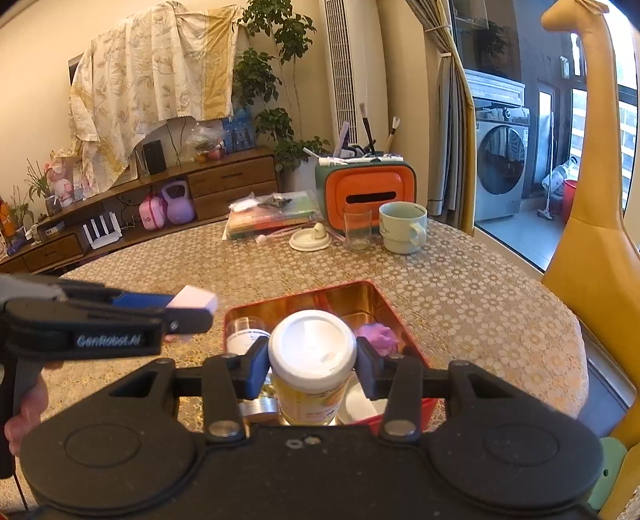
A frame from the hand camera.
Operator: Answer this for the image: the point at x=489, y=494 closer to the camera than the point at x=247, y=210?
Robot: Yes.
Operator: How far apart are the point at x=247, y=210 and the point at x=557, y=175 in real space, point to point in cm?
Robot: Approx. 254 cm.
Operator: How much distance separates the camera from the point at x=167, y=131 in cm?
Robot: Approx. 164 cm.
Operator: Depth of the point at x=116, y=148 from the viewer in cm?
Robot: Approx. 146 cm.
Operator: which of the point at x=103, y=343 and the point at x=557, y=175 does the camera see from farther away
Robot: The point at x=557, y=175.
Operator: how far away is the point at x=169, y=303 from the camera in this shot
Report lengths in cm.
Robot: Approx. 20 cm.
